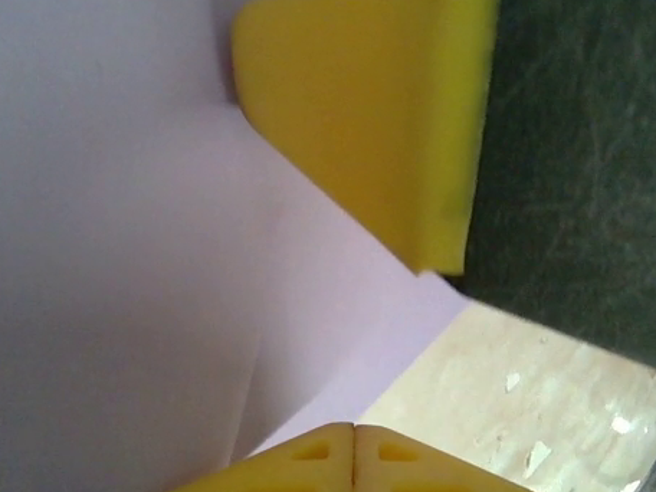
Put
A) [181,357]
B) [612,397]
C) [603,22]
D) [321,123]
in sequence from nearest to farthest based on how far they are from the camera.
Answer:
[603,22] < [321,123] < [181,357] < [612,397]

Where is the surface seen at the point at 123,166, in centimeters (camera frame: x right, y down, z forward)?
(-2.6, -1.0, 7.2)

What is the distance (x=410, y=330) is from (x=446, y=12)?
8.2 cm

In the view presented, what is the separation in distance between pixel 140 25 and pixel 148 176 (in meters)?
0.019

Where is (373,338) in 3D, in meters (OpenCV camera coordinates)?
(0.009, 0.018, 0.112)

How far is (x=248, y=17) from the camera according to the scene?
0.069m

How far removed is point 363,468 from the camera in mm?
75

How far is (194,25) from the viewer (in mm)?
73

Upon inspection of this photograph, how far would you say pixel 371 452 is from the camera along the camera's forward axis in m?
0.080

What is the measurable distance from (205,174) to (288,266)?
0.022m

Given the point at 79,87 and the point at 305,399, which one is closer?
the point at 79,87

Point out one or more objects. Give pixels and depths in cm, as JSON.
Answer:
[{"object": "paper", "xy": [71, 258], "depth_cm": 7.1}]

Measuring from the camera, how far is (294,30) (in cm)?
6.3

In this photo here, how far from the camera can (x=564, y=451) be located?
0.195 metres

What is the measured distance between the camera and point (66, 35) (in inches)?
2.54

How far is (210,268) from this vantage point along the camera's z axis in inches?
3.32

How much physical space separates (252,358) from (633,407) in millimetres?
204

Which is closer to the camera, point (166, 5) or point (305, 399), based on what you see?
point (166, 5)
